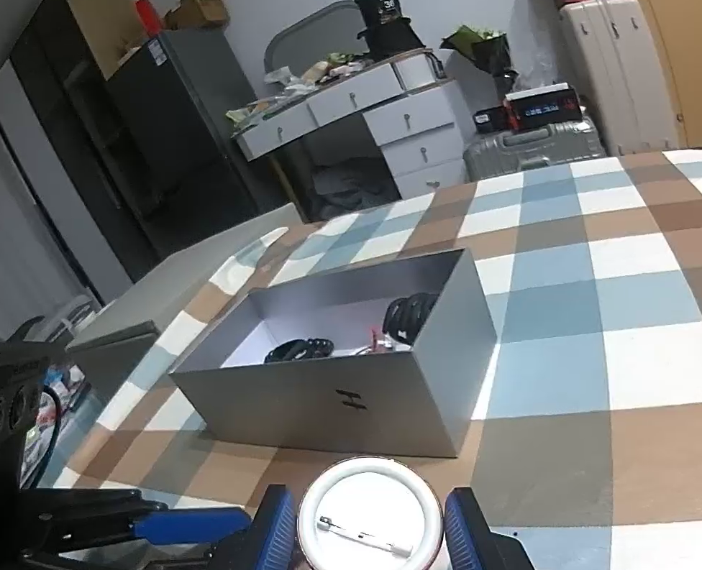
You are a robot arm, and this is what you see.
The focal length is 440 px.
Comparing point (252, 553) and the round badge located at (372, 535), the smaller distance from the camera belongs to point (252, 553).
The distance from the camera to point (662, 375) is 17.5 centimetres.
Point (696, 294) lies at roughly 21.1 centimetres from the camera.
Along the camera's viewing axis, point (96, 98) is 217.5 centimetres out.
